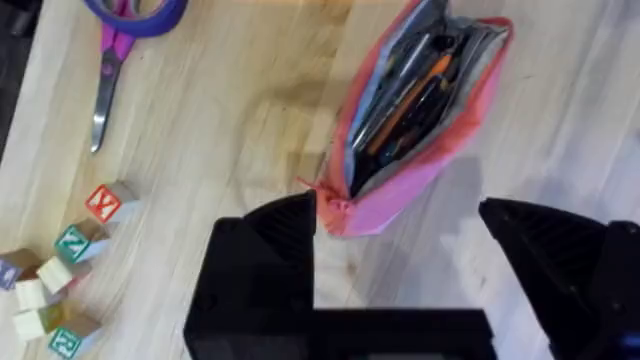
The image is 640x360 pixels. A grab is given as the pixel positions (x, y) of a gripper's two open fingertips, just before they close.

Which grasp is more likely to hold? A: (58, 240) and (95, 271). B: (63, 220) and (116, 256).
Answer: B

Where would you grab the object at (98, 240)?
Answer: [[78, 217], [97, 262]]

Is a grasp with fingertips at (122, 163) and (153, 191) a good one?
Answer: No

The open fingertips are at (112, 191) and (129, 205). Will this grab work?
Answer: No

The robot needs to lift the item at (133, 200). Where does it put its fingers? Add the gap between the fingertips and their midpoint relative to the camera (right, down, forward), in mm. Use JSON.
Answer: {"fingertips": [[100, 181], [139, 220]], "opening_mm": 60, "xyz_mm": [-208, 18, 384]}

